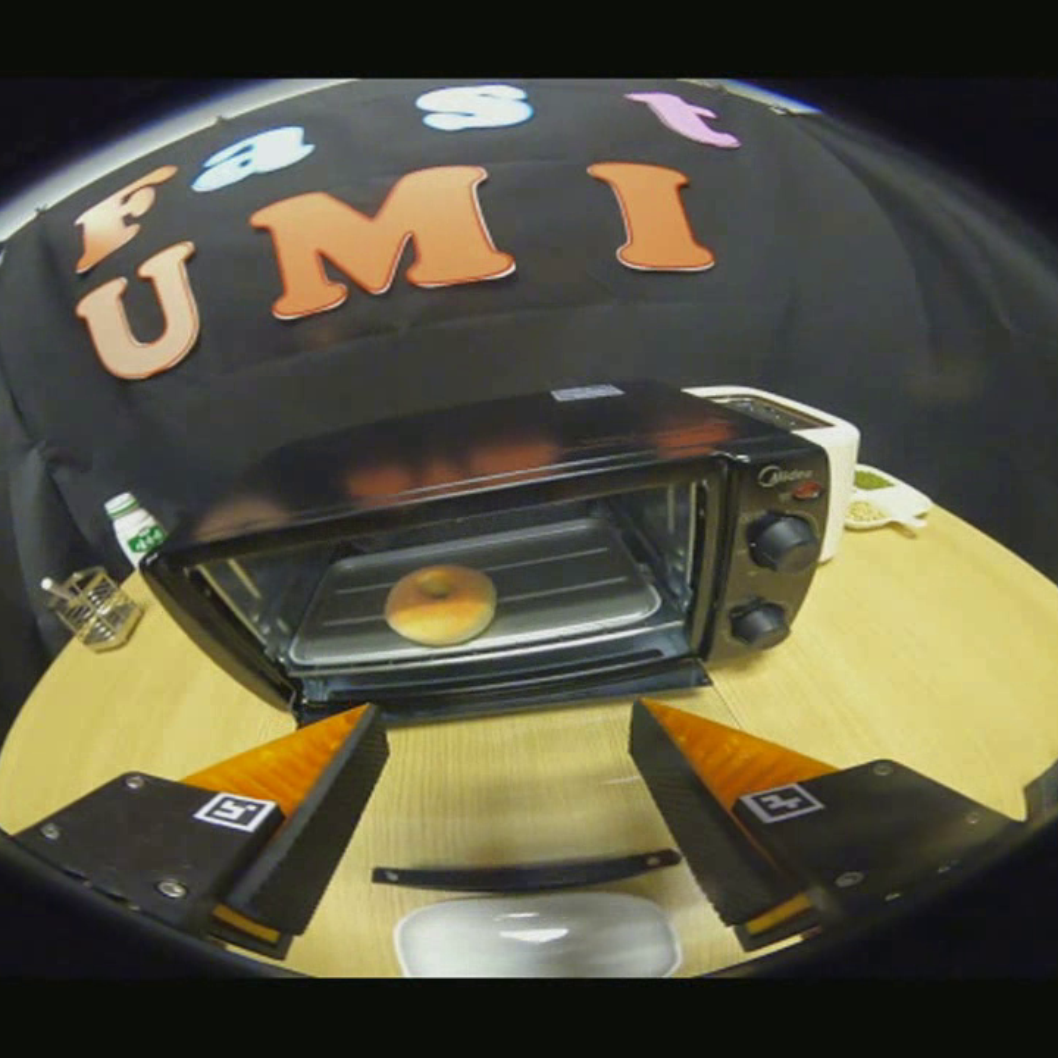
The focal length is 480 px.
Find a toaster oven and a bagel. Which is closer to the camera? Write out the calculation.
Toaster oven: at (492, 544), depth ≈ 39.7 cm
Bagel: at (440, 603), depth ≈ 28.6 cm
Compare the depths: 28.6 < 39.7
Closer: bagel
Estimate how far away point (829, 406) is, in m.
0.777
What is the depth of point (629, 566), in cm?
32.3
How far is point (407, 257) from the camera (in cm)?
64.7
